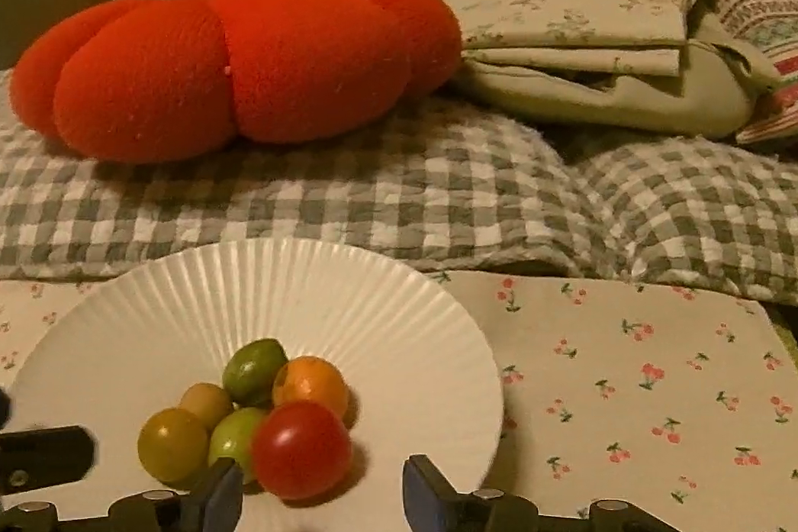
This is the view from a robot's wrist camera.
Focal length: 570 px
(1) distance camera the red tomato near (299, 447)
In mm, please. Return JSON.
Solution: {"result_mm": 198}
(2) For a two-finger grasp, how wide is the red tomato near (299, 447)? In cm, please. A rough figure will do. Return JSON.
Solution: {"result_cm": 4}
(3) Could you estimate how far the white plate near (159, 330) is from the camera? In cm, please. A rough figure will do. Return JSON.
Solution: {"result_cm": 28}
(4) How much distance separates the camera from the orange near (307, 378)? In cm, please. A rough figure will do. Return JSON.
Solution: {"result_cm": 23}
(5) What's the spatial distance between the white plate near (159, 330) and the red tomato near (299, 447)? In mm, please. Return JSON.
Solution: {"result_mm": 116}
